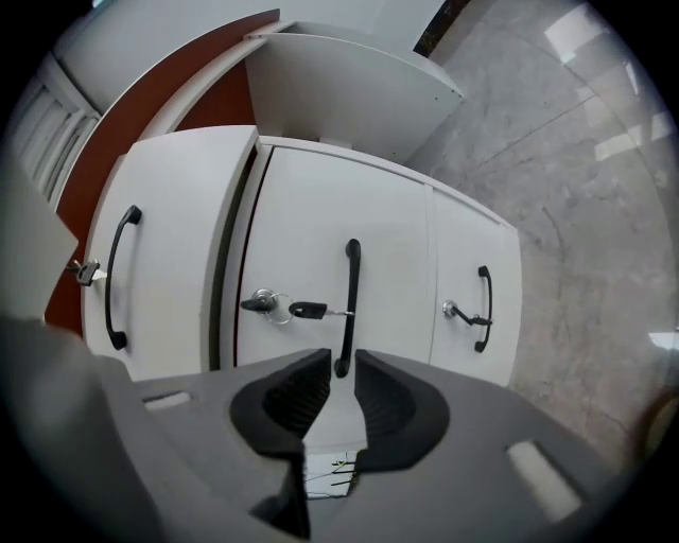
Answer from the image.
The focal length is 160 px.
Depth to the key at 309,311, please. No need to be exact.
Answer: 11 cm
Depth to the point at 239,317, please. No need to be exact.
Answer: 12 cm
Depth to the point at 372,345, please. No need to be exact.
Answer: 15 cm
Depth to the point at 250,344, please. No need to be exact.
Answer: 12 cm
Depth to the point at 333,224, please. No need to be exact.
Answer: 15 cm
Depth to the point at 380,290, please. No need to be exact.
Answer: 15 cm
